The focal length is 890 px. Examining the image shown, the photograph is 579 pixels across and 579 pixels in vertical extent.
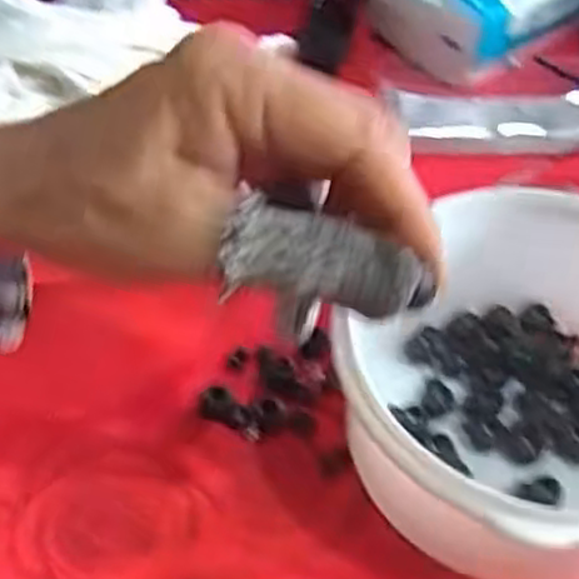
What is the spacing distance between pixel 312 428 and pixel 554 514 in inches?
5.15

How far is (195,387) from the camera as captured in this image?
39.3 centimetres

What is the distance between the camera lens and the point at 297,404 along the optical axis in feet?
1.27

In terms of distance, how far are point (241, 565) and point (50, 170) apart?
177 millimetres

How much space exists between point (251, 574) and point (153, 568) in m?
0.04

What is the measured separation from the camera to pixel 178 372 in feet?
1.30

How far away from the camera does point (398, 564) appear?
0.34m

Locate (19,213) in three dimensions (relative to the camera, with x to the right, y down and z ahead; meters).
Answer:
(-0.069, -0.019, 0.238)

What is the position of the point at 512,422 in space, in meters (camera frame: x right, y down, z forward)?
(0.098, 0.059, 0.380)

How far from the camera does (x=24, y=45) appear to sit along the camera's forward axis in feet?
1.50

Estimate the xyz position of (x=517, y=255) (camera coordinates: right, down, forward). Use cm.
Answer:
(10.2, -1.4, 39.4)

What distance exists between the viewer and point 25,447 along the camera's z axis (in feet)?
1.22

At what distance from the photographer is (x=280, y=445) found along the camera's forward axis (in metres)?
0.38

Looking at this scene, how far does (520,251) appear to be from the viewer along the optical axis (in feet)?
1.29

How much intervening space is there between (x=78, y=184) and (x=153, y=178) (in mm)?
19

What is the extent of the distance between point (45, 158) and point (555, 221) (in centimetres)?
22.4

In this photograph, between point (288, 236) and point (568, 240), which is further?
point (568, 240)

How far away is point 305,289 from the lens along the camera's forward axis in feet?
0.73

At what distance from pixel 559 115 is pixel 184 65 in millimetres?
354
